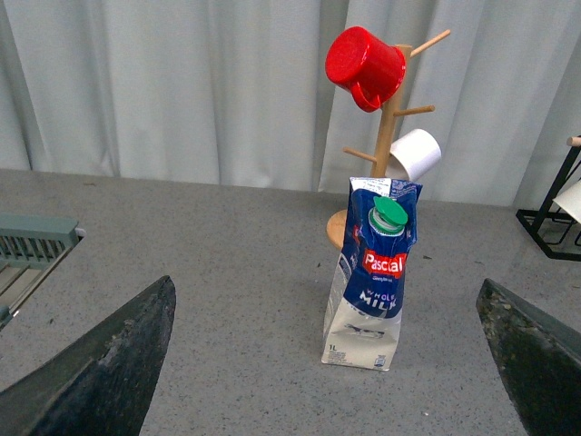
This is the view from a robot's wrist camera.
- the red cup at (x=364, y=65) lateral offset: 3 in right
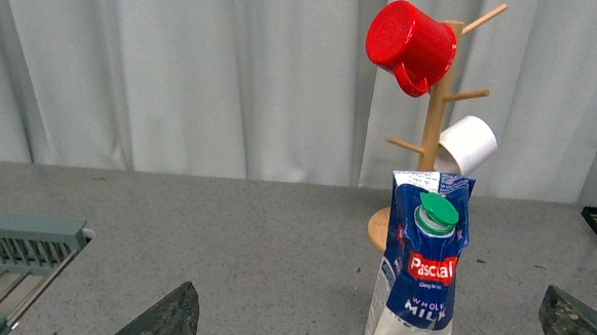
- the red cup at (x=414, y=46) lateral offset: 3 in right
